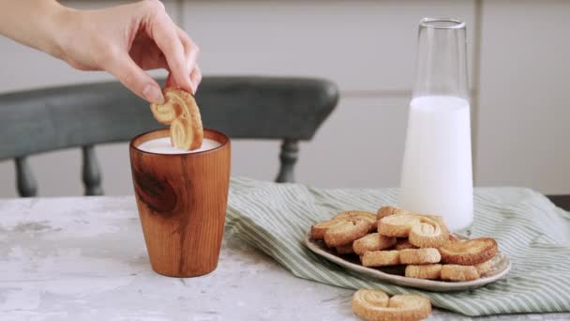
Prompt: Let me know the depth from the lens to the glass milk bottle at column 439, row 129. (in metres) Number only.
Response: 1.380

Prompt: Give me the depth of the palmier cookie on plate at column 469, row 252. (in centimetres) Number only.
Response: 125.2

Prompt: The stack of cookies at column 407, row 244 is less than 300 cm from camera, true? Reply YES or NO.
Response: YES.

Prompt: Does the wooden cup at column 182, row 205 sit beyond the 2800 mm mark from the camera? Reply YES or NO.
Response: NO.

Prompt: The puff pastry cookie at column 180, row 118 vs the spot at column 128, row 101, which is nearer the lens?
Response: puff pastry cookie at column 180, row 118

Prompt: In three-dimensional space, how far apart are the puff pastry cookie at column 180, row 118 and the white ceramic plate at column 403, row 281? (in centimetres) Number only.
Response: 26.9

